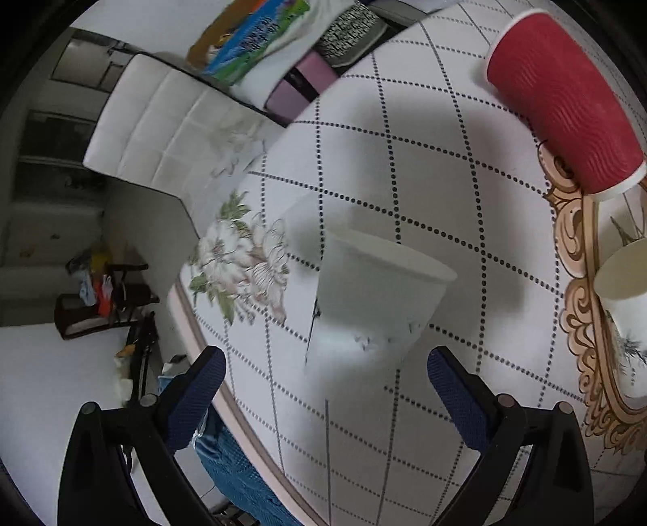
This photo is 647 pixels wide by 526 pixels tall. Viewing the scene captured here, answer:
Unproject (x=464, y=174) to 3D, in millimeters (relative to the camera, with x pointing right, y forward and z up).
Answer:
(102, 151, 75)

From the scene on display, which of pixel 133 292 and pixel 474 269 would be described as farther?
pixel 133 292

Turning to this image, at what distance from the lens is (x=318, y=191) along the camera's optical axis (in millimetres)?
204

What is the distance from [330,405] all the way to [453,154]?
9.19 inches

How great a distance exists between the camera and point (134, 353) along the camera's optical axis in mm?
1373

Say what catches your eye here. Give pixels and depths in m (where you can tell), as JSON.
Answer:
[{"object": "white paper cup", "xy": [372, 299]}, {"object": "red ribbed cup", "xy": [566, 109]}, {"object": "white chair", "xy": [161, 125], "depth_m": 0.530}]

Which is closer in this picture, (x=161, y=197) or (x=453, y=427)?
(x=453, y=427)

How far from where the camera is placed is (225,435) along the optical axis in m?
0.576

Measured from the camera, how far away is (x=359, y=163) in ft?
0.613

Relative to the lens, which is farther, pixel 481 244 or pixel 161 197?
pixel 161 197

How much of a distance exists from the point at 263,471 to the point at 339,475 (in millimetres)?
112

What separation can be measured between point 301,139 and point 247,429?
0.333 meters

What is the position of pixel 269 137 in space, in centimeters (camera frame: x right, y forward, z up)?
(-15.7, 59.9, 38.3)

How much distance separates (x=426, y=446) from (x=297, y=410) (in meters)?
0.129

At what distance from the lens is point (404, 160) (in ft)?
0.560

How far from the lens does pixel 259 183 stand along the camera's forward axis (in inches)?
9.20

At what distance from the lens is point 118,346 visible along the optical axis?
139.6 cm

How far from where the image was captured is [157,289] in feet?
5.518
